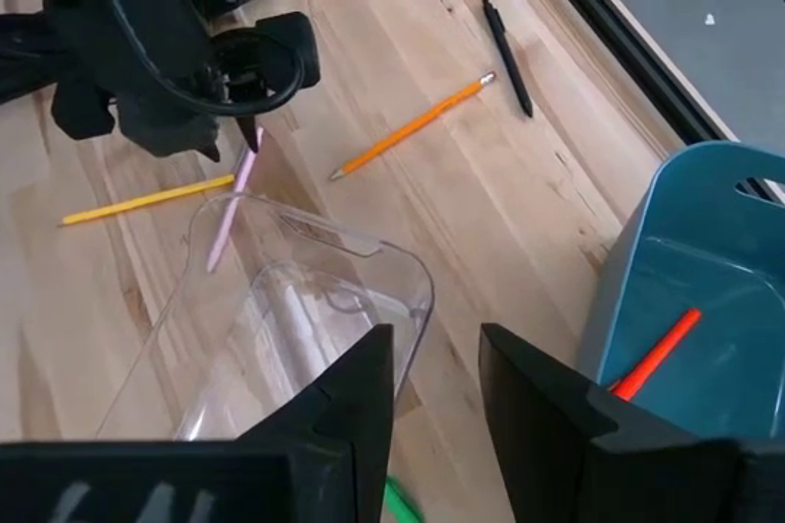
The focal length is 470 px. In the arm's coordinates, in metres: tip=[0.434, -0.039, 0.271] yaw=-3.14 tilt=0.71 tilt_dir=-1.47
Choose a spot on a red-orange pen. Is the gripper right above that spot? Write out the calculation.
Red-orange pen: pixel (657, 356)
Going straight down, the gripper lands at: (438, 408)
Gap right in the image: about 0.174 m
Gap up in the image: about 0.039 m
Image right, in the arm's axes = (cos(yaw), sin(yaw)) = (cos(-3.14), sin(-3.14)) = (-1.000, -0.002)
Image up, in the arm's axes = (-sin(yaw), cos(yaw)) = (0.002, -1.000)
Move = gap right * image right + gap up * image up = 0.174 * (-1.000, -0.002) + 0.039 * (0.002, -1.000) = (-0.174, -0.039) m
Target = tip + move = (0.434, -0.039) + (-0.174, -0.039) = (0.260, -0.078) m
Length of the move = sqrt((-0.174)^2 + (-0.039)^2) = 0.178 m
Lined up (within 0.02 m)? 0.178 >= 0.02, so no
